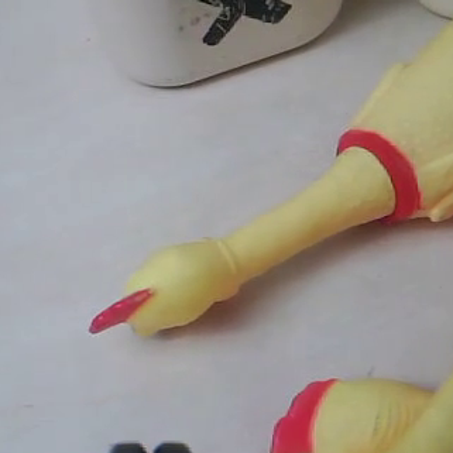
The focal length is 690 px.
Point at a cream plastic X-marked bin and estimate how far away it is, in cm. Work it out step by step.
Position in the image: (170, 43)
Opposite edges: (103, 43), (306, 43)
Apparent size = 306 - 103 = 203 px
Real size ≈ 12.9 cm
Distance = focal length * real size / apparent size = 690 * 12.9 / 203 = 43.8 cm
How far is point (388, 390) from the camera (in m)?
0.292
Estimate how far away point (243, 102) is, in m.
0.436
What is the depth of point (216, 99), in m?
0.441
